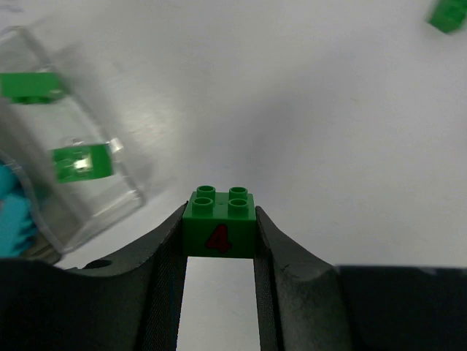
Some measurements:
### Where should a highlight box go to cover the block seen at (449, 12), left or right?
Right.

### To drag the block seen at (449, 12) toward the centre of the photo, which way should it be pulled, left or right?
Left.

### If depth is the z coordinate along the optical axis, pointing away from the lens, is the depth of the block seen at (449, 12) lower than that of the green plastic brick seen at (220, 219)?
No.

